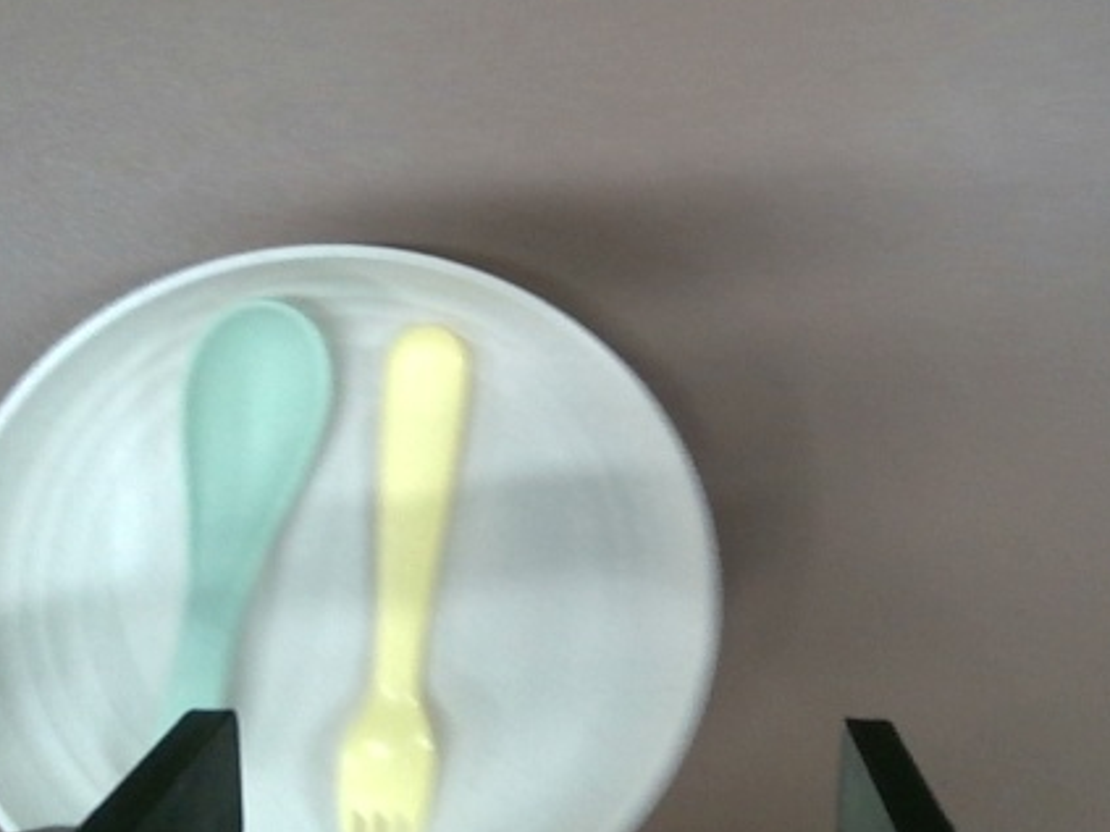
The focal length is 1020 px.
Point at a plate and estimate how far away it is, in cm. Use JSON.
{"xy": [578, 602], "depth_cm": 30.1}
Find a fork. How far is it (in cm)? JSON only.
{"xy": [384, 762], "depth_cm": 28.8}
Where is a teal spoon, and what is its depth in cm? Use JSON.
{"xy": [263, 381], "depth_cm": 26.2}
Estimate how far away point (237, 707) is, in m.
0.29
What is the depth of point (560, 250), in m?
0.29
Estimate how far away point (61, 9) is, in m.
0.26
